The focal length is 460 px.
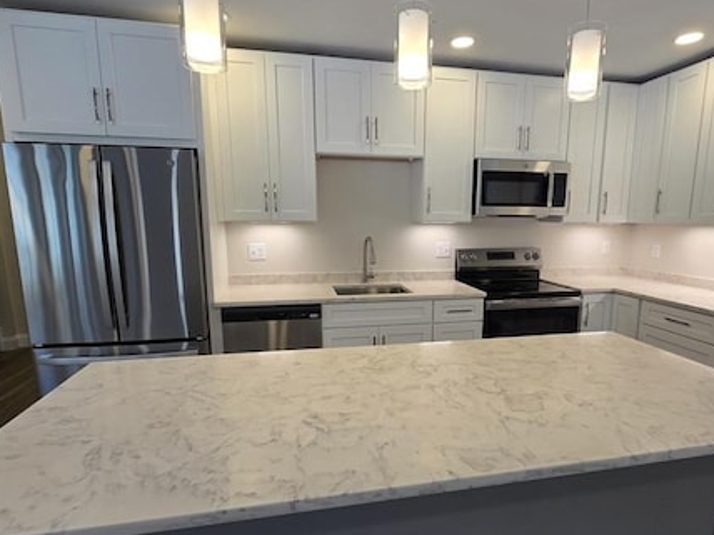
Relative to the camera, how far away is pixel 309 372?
1.58 m

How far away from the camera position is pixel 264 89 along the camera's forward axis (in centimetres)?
310

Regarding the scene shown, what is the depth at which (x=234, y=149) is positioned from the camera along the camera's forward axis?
3104 mm

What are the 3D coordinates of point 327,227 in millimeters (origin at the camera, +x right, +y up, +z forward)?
(-211, 301, 3623)

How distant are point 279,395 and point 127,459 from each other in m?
0.44

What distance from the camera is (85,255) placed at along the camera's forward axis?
2686 mm

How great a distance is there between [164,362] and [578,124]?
10.9 feet

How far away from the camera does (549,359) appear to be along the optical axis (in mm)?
1661

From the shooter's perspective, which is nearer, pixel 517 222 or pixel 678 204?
pixel 678 204

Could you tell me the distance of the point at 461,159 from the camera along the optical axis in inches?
133

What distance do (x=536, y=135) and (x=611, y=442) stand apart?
9.57 feet

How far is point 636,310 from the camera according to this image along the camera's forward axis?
3.17 metres

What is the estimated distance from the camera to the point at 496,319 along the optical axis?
10.6 feet

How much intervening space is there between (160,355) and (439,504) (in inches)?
82.7

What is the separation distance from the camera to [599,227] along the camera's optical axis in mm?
3988

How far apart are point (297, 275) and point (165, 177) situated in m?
1.23

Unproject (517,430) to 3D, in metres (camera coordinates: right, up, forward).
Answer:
(0.41, -0.41, 1.09)

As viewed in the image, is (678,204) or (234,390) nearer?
(234,390)

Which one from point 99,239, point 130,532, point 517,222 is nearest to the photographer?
point 130,532

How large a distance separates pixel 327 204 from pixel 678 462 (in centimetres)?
282

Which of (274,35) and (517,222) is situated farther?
(517,222)

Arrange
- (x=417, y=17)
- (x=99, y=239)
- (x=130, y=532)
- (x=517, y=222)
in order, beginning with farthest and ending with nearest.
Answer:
(x=517, y=222)
(x=99, y=239)
(x=417, y=17)
(x=130, y=532)

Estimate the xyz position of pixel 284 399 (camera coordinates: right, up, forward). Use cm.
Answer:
(-21, -40, 135)
